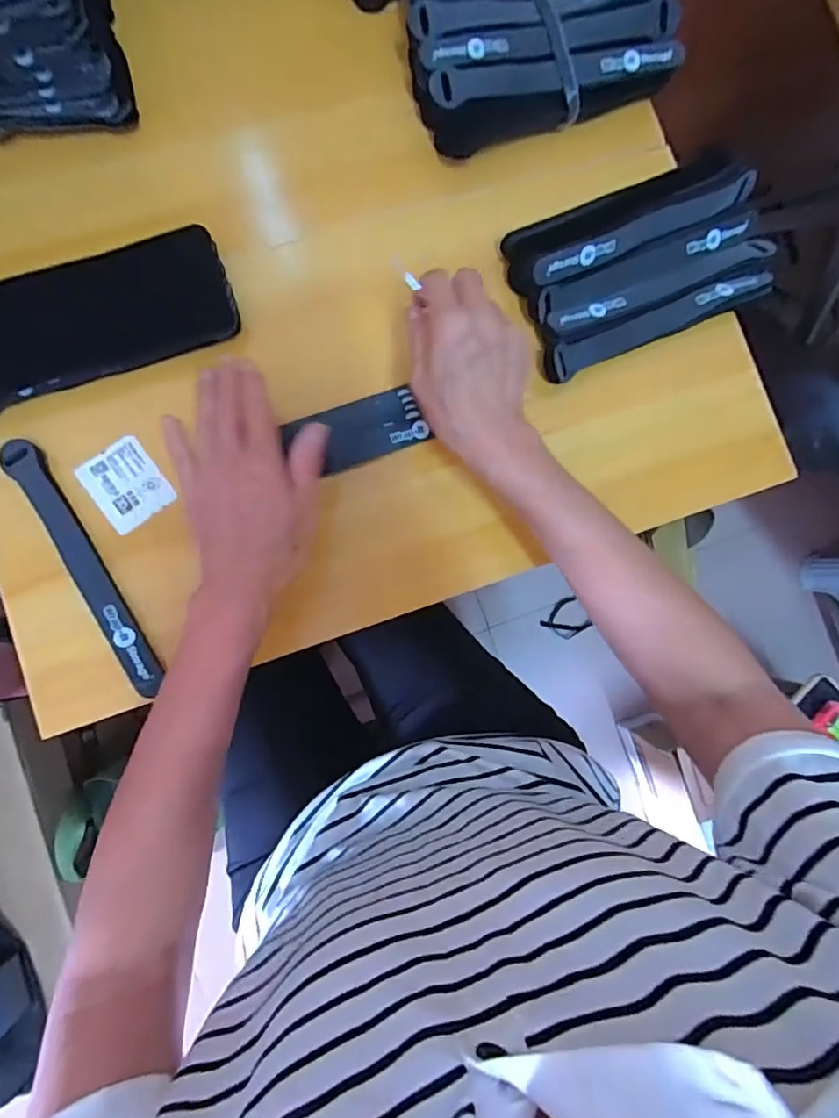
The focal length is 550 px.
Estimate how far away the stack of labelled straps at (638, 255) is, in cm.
41.6
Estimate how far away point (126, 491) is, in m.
0.397
